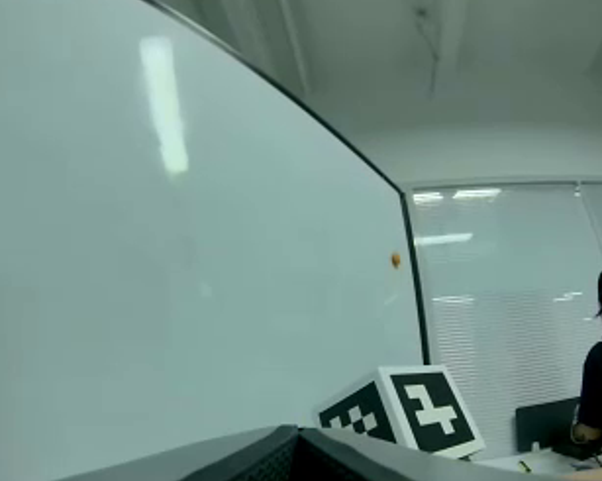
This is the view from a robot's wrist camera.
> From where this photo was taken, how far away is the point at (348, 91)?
239.4 cm
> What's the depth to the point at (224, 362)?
26.3 cm
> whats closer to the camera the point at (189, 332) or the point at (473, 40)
The point at (189, 332)
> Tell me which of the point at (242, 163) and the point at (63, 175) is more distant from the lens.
The point at (242, 163)
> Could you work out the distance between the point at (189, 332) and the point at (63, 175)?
17.6 cm
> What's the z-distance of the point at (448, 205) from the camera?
185.7 cm
